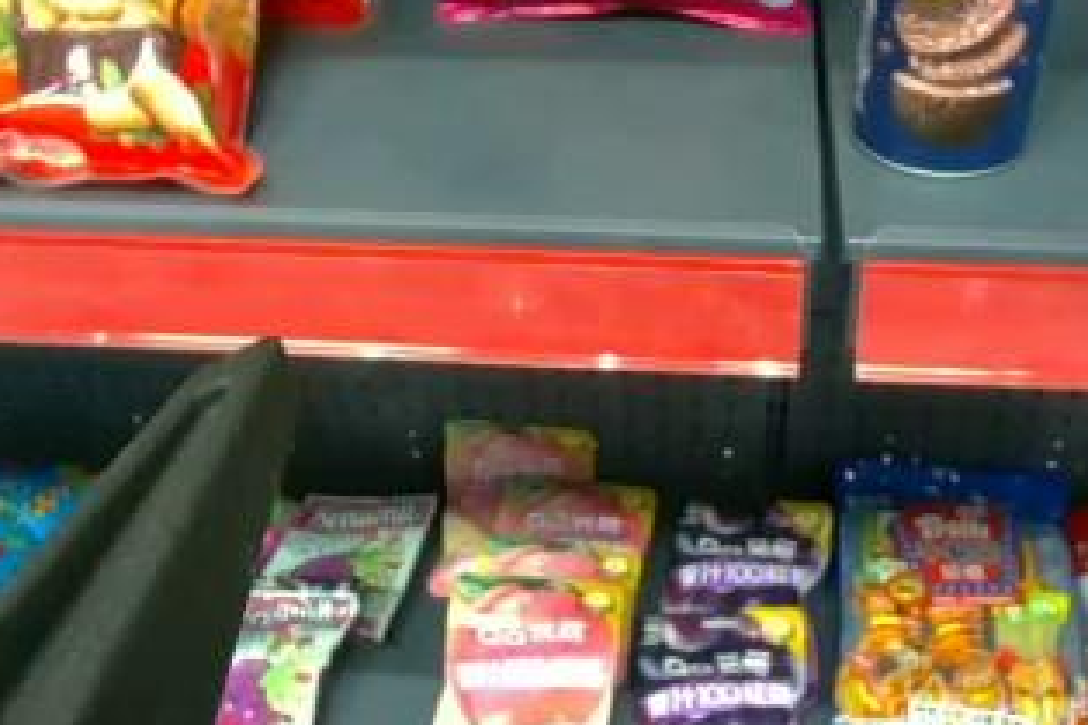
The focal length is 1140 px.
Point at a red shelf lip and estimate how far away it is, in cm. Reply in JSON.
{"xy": [365, 300], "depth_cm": 39.9}
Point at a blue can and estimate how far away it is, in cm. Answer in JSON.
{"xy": [919, 102], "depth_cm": 40.7}
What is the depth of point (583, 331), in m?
0.395
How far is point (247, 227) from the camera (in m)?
0.401
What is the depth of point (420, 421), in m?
0.865
